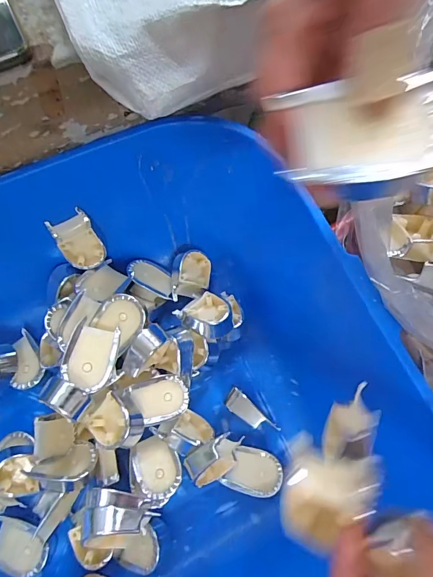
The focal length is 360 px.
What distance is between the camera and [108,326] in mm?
385

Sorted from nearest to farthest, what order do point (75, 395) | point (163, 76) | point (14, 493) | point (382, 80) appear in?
point (382, 80) → point (163, 76) → point (75, 395) → point (14, 493)

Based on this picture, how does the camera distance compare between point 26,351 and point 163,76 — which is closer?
point 163,76

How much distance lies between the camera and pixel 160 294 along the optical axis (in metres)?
0.457

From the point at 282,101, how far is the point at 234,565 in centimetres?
44.1

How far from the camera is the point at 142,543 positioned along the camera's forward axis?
391 mm

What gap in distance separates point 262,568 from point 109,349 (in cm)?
27.7

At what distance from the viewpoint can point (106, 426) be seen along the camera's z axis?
0.371 meters

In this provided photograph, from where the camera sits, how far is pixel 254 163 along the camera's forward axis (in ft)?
1.296

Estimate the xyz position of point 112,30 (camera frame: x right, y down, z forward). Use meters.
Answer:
(-0.085, -0.211, 0.292)

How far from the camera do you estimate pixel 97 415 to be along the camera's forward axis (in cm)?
38.2

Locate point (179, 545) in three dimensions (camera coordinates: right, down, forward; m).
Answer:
(-0.042, 0.298, 0.413)

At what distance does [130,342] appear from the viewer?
386mm

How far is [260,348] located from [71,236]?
0.272 m

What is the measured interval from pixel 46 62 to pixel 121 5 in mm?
80

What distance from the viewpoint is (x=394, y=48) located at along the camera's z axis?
0.444ft

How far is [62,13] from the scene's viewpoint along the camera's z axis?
0.982ft

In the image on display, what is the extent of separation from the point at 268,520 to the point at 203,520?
0.262ft

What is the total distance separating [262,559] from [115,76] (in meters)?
0.487

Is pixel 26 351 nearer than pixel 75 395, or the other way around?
pixel 75 395

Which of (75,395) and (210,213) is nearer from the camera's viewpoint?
(75,395)

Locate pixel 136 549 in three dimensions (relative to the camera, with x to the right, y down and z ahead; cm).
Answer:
(-8.7, 28.6, 39.1)

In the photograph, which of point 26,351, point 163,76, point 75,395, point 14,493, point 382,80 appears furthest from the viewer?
point 26,351
